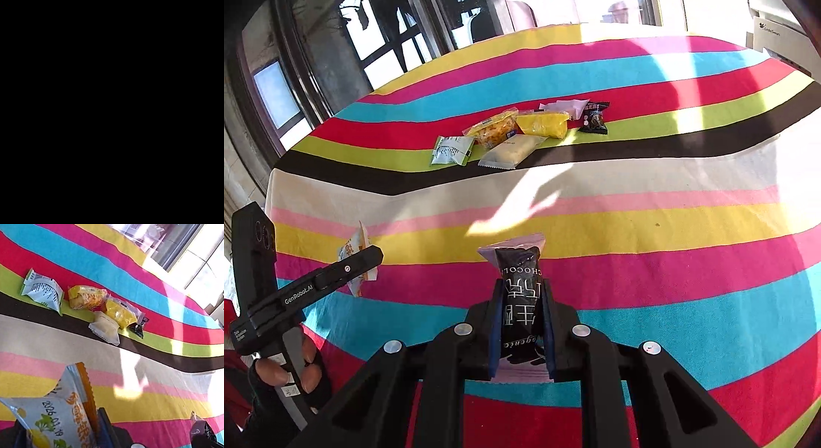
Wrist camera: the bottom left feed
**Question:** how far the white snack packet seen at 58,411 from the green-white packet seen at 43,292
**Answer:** 20.6 centimetres.

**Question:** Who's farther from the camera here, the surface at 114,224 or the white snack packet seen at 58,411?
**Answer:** The surface at 114,224.

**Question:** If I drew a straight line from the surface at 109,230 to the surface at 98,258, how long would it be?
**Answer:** 8.6 centimetres.

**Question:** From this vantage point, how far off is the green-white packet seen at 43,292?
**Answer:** 24.9 centimetres.

